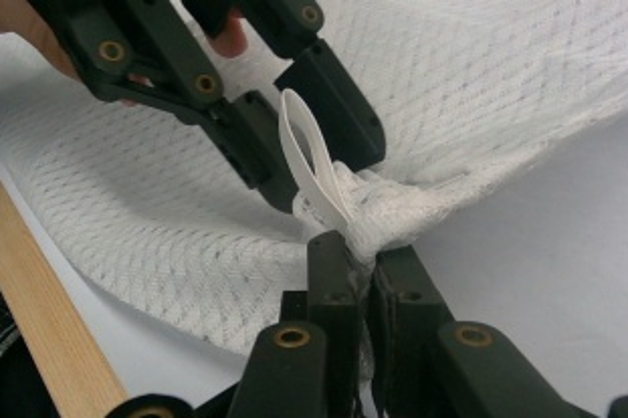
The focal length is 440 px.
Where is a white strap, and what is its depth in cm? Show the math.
Pixel: (318, 184)
Endpoints: (289, 168), (327, 154)
Size in pixels = √((327 - 289)² + (168 - 154)²) = 40 px
True size ≈ 1.0 cm
Depth = focal length · true size / size in pixels = 440 · 1.0 / 40 = 11.0 cm
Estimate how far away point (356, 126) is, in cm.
13.1
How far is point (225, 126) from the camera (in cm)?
12.7
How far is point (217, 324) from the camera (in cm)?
14.3
